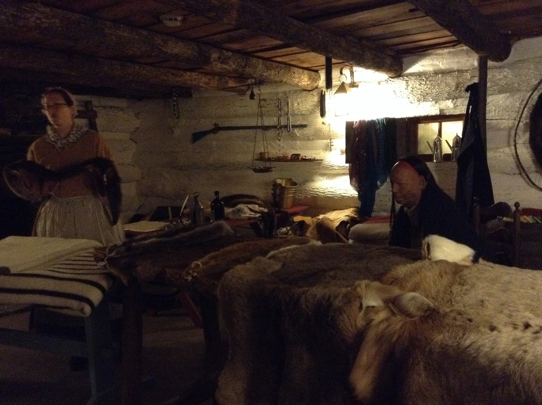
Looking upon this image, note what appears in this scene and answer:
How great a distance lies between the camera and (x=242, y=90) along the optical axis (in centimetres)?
654

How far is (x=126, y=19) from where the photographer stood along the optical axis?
3.71 meters

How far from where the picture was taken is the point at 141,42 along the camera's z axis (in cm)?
397

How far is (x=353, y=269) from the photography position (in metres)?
1.94

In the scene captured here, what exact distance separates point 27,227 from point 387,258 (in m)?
5.26

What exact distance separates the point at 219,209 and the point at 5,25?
8.07ft

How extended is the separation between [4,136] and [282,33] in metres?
4.04

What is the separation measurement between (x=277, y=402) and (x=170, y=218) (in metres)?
3.58

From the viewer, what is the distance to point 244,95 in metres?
6.64

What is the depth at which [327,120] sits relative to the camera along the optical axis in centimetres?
601

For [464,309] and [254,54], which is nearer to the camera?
[464,309]

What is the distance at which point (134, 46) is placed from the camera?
3.94 meters

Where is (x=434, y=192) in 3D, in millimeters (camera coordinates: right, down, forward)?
(1020, -61, 3037)

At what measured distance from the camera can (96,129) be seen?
6863 millimetres

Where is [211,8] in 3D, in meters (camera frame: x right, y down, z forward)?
(-0.34, -1.10, 2.76)

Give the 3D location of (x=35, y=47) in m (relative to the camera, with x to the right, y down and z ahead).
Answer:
(-2.14, -1.41, 4.43)

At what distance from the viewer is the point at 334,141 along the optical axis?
6000 millimetres

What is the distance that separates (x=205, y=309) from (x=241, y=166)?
3.88 metres

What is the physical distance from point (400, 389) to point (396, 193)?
6.48ft

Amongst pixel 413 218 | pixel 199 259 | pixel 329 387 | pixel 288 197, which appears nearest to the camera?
pixel 329 387

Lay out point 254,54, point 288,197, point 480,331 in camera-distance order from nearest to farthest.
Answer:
point 480,331
point 254,54
point 288,197

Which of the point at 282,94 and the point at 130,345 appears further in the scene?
the point at 282,94
